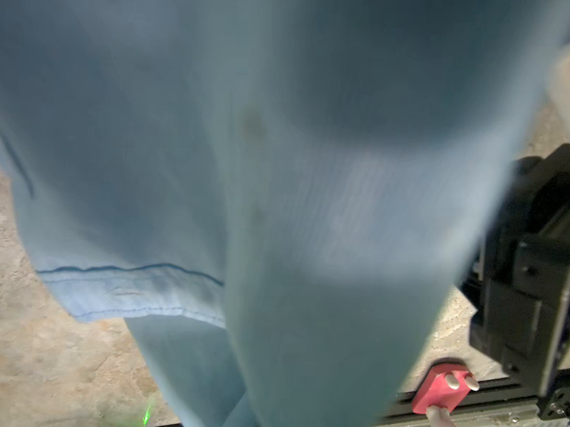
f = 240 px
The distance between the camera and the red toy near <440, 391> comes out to 10 in.
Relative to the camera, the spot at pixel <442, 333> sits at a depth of 9 in.
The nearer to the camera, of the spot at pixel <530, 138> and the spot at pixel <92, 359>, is the spot at pixel <530, 138>.
